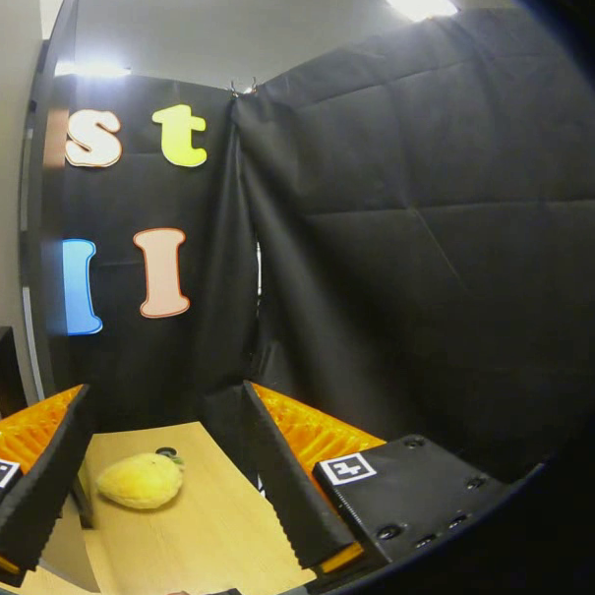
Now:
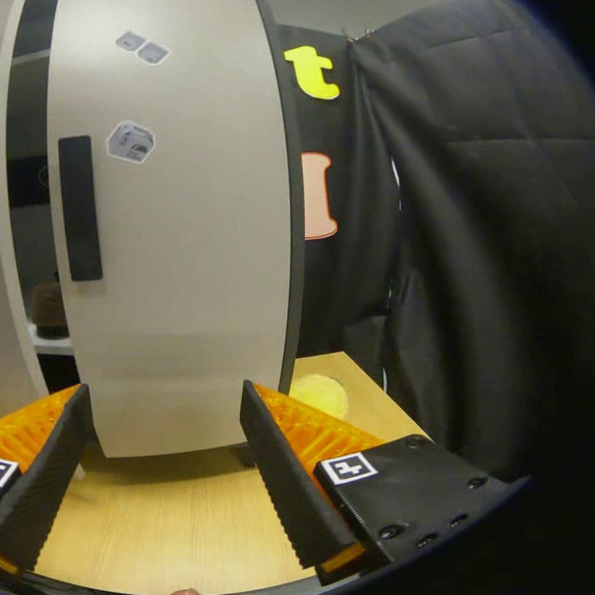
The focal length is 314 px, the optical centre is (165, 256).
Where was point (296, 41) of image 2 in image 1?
[172, 99]
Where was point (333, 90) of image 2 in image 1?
[200, 156]
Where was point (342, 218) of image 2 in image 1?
[198, 294]
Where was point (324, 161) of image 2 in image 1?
[177, 237]
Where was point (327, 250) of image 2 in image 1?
[179, 325]
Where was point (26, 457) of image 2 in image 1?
on the gripper
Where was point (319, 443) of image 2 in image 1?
on the gripper
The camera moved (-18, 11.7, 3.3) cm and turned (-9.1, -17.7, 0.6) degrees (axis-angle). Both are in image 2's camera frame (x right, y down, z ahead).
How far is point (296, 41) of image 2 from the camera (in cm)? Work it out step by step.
In image 1: (172, 99)
Lens distortion: too large to triangulate
Estimated depth ≈ 85.9 cm
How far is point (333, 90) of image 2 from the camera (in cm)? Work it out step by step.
In image 1: (200, 156)
Lens distortion: too large to triangulate
Estimated depth ≈ 86.8 cm
